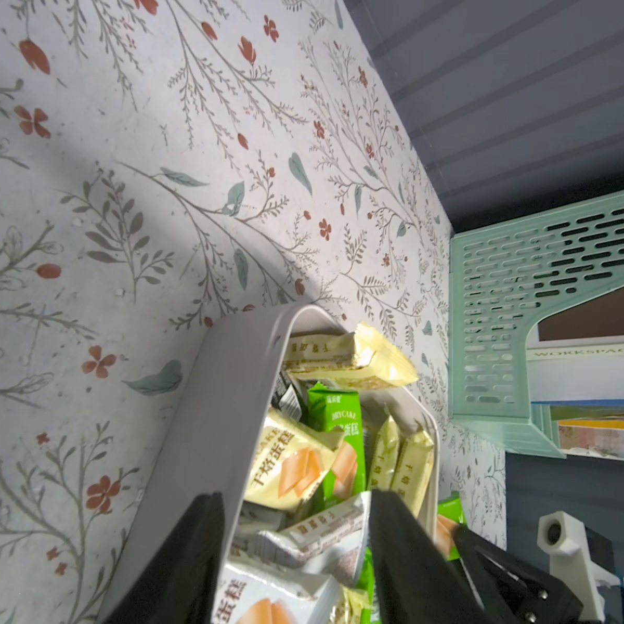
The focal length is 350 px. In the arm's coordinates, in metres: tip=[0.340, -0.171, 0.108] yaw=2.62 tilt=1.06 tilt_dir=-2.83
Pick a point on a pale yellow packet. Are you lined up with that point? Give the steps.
Pale yellow packet: pixel (297, 451)
Where the gripper would land if lowered straight down: (131, 470)
Offset right in the image ~ 0.066 m
Offset up in the image ~ 0.004 m
Image right, in the arm's axes = (cos(yaw), sin(yaw)) = (cos(2.62), sin(2.62)) = (-0.867, 0.498)
Image up, in the arm's axes = (-sin(yaw), cos(yaw)) = (-0.498, -0.867)
Move = offset right * image right + offset up * image up = 0.066 * (-0.867, 0.498) + 0.004 * (-0.498, -0.867) = (-0.059, 0.029) m
Target = tip + move = (0.340, -0.171) + (-0.059, 0.029) = (0.281, -0.142) m
Length of the move = sqrt((-0.059)**2 + 0.029**2) = 0.066 m
Lined up (within 0.02 m)? 0.066 >= 0.02, so no
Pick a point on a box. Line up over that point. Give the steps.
Box: pixel (207, 451)
Where the gripper would land if lowered straight down: (131, 470)
Offset right in the image ~ 0.014 m
Offset up in the image ~ 0.008 m
Image right, in the arm's axes = (cos(yaw), sin(yaw)) = (cos(2.62), sin(2.62)) = (-0.867, 0.498)
Image up, in the arm's axes = (-sin(yaw), cos(yaw)) = (-0.498, -0.867)
Move = offset right * image right + offset up * image up = 0.014 * (-0.867, 0.498) + 0.008 * (-0.498, -0.867) = (-0.016, 0.000) m
Target = tip + move = (0.340, -0.171) + (-0.016, 0.000) = (0.324, -0.171) m
Length of the move = sqrt((-0.016)**2 + 0.000**2) = 0.016 m
Lined up to begin with (within 0.02 m)? 0.016 < 0.02, so yes
